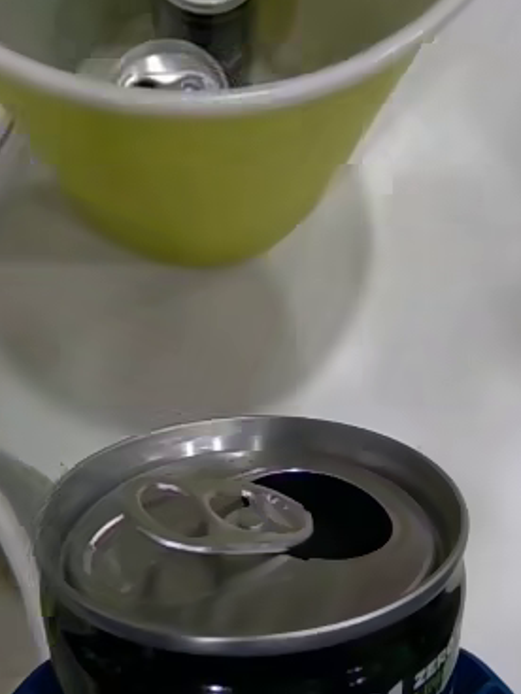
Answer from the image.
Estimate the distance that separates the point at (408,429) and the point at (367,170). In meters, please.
~0.151 meters
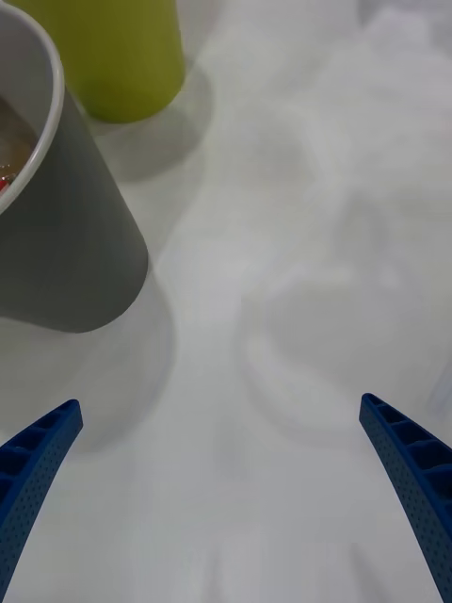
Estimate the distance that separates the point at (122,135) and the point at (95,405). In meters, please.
~0.343 meters
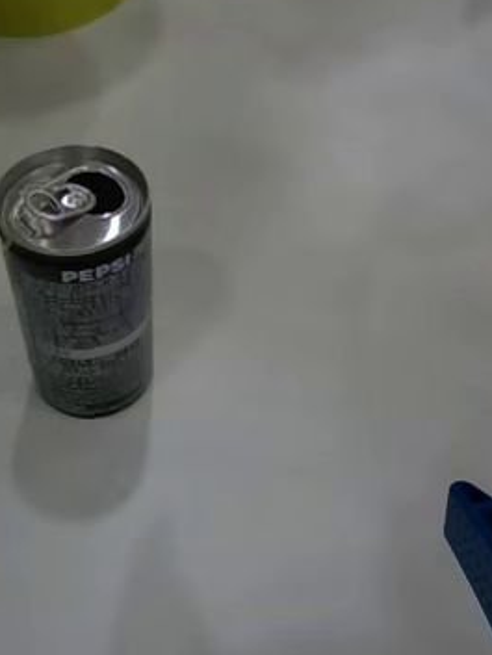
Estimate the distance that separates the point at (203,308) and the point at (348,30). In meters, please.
~0.269 meters
